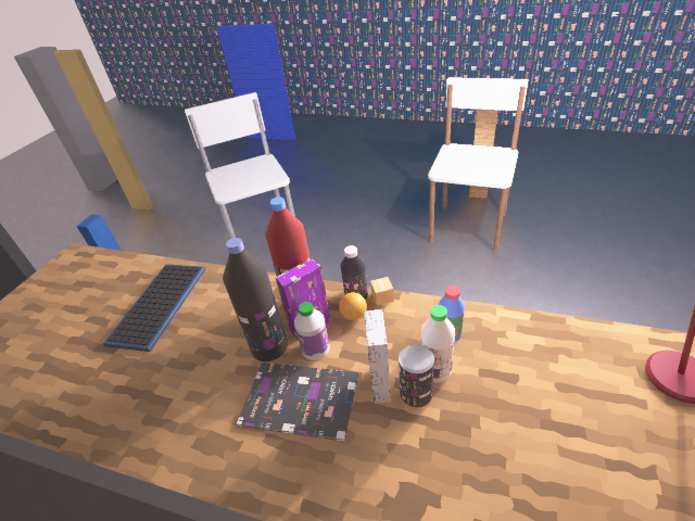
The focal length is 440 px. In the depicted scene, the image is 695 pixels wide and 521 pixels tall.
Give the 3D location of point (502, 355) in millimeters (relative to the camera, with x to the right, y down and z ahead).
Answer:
(334, 205, 941)

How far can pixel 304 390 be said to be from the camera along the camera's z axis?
915 mm

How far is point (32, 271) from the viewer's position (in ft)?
6.676

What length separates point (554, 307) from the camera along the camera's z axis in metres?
2.185

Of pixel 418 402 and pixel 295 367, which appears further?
pixel 295 367

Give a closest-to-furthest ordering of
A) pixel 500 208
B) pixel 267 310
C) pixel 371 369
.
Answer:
pixel 371 369, pixel 267 310, pixel 500 208

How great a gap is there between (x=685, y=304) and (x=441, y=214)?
138.3cm

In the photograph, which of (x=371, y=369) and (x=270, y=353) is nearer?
(x=371, y=369)

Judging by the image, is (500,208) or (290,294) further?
(500,208)

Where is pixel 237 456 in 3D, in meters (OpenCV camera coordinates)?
(-0.210, 0.373, 0.829)

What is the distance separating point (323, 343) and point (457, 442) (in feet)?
1.108

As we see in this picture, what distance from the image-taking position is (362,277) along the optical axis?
3.479 ft

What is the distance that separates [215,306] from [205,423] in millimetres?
340

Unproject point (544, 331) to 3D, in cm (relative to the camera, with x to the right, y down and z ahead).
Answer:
(44.2, 16.0, 97.8)

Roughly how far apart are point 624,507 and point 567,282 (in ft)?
5.851

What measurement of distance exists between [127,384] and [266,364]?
0.319 metres

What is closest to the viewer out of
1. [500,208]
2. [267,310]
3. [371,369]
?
[371,369]

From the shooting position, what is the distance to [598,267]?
2.368 metres

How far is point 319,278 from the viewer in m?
0.971

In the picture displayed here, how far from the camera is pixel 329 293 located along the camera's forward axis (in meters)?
1.142

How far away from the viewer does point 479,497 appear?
73.1 cm

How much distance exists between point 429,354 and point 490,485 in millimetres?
238

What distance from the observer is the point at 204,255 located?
2.815 m
